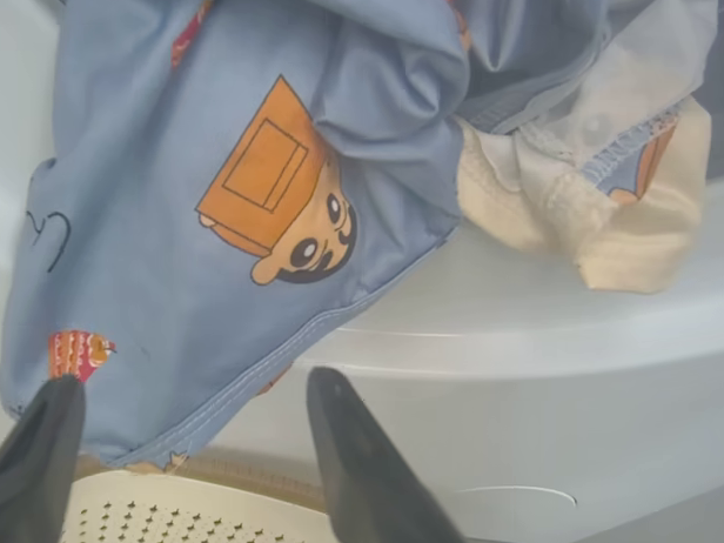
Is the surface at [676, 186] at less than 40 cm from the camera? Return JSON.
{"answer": true}

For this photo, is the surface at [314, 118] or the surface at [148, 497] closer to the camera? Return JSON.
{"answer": "surface at [314, 118]"}

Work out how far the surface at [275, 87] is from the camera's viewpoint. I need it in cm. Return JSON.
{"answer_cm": 15.0}

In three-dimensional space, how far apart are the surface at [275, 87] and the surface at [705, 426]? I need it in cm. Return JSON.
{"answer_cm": 29.5}

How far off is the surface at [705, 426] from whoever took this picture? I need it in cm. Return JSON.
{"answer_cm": 33.7}

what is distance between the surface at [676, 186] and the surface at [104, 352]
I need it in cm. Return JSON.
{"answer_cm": 17.9}

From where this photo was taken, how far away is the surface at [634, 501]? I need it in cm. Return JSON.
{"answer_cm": 42.1}

